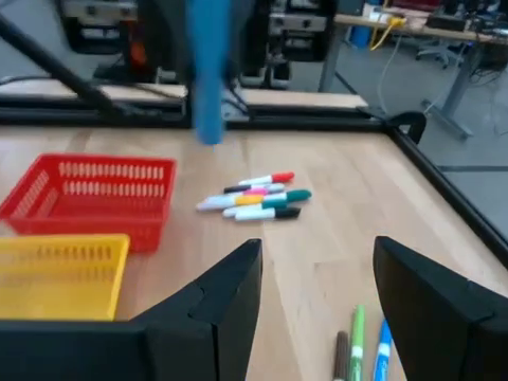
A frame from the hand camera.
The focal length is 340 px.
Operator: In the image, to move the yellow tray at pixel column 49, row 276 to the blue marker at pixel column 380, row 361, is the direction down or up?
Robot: down
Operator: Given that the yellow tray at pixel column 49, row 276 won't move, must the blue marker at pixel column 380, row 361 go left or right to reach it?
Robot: left
